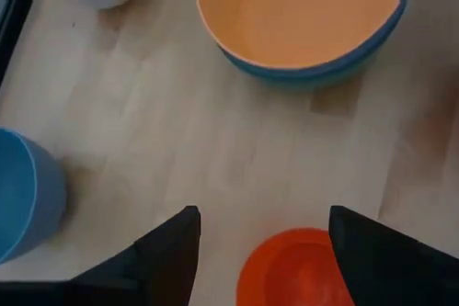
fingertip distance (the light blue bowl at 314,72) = 15.5 centimetres
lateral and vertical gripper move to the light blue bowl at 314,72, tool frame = 4.4 centimetres right and 4.7 centimetres up
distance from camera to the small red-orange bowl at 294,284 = 28.0 centimetres
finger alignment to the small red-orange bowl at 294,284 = 3.9 centimetres right and 14.3 centimetres down
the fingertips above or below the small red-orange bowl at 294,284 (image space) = above
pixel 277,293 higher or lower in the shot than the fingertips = lower
